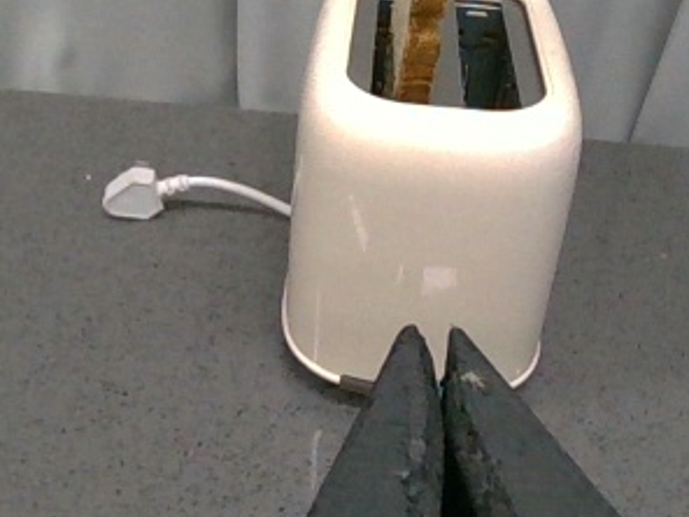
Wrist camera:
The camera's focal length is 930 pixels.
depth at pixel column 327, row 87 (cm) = 40.9
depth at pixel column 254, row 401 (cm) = 47.8
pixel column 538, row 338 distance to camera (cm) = 48.4
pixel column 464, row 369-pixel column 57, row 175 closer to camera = pixel column 464, row 369
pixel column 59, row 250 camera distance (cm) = 56.7
